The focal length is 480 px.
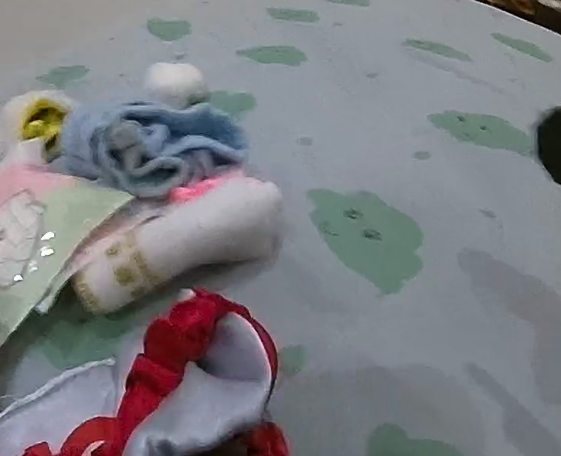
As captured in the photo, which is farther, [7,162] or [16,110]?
[16,110]

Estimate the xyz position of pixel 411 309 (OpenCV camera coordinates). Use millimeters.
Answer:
(50, 27, 172)

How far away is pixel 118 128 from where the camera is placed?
0.578 ft

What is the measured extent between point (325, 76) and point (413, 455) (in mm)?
266

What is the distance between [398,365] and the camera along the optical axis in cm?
15.4

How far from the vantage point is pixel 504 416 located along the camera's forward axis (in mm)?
138

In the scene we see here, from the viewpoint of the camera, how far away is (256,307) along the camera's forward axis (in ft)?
0.575

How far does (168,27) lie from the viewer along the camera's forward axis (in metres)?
0.473

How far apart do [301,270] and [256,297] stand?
22mm

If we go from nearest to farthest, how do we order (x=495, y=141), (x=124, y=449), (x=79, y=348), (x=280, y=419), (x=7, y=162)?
(x=124, y=449) < (x=280, y=419) < (x=79, y=348) < (x=7, y=162) < (x=495, y=141)

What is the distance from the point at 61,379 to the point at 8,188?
10.9 centimetres

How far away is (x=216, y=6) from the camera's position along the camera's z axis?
51.7cm

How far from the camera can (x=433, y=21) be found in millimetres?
435

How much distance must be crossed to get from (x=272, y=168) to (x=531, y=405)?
16.3 cm

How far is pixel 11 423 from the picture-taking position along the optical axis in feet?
0.414

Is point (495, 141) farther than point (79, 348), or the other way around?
point (495, 141)

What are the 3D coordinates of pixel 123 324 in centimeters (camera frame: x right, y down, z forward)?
(-6.0, 3.7, 17.2)

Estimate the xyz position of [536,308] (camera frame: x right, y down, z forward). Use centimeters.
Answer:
(10.5, 2.4, 17.0)

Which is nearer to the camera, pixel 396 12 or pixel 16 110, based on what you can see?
pixel 16 110

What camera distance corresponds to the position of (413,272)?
7.31 inches

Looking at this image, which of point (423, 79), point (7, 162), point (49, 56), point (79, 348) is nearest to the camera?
point (79, 348)

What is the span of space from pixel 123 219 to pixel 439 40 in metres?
0.346

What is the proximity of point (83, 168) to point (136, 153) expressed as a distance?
0.112 feet
